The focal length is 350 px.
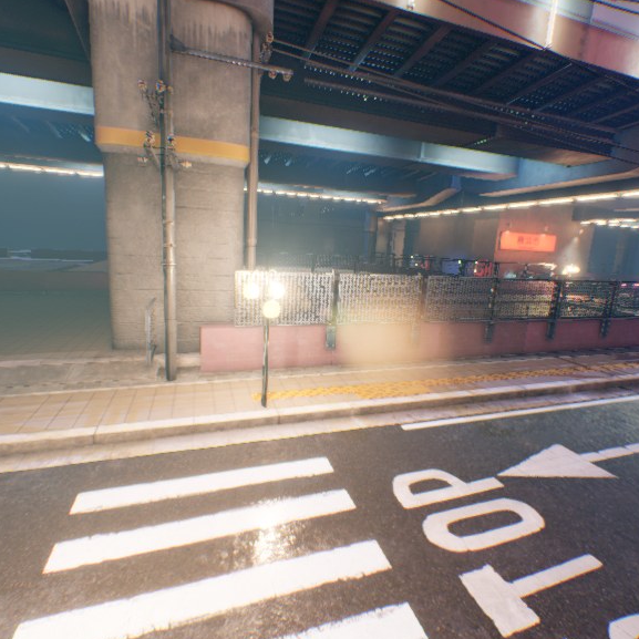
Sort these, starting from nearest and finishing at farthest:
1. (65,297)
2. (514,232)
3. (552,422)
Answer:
(552,422), (65,297), (514,232)

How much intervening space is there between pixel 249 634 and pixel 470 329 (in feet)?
28.2

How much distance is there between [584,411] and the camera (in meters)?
7.47

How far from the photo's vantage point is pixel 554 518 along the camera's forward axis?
440cm

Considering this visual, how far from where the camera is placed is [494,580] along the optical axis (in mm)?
3537

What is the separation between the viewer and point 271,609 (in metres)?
3.13

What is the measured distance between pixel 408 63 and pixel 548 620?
14448mm

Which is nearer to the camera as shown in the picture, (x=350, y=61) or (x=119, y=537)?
(x=119, y=537)

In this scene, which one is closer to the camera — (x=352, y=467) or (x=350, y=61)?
(x=352, y=467)

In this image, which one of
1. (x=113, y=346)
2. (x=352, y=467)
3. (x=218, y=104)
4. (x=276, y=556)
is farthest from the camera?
(x=113, y=346)

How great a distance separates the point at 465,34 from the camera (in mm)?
11023

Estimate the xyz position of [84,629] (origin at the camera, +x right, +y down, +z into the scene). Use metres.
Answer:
(-1.87, 2.46, 2.87)

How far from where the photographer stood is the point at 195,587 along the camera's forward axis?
10.7ft

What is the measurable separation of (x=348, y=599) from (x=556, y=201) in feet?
84.6

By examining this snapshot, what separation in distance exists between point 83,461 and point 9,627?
2237 millimetres

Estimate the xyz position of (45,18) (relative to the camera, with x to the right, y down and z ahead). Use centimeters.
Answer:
(-778, -857, 966)

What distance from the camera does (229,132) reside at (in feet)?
26.5

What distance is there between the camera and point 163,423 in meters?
5.59

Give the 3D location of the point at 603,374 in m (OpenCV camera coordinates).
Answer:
(7.21, 1.39, 9.19)

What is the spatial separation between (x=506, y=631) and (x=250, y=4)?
11.0 m

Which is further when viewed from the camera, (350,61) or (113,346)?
(350,61)

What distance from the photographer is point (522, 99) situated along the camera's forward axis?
582 inches

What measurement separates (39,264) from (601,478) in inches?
1406
